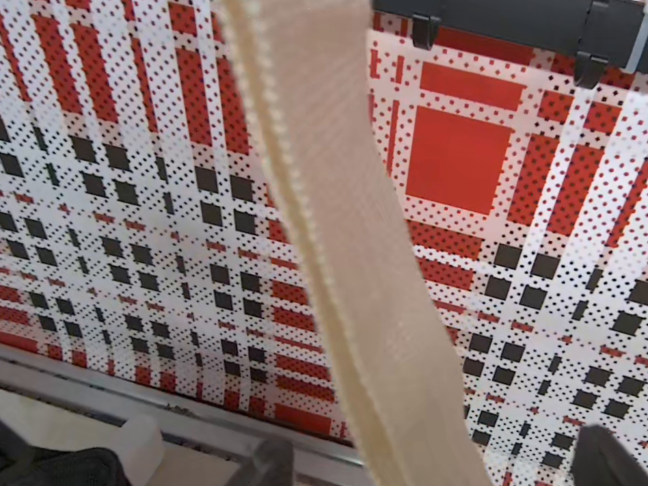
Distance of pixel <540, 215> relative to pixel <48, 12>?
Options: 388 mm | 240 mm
388 mm
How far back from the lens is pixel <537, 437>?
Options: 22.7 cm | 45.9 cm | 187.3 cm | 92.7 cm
45.9 cm
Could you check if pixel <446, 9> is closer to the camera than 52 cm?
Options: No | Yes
Yes
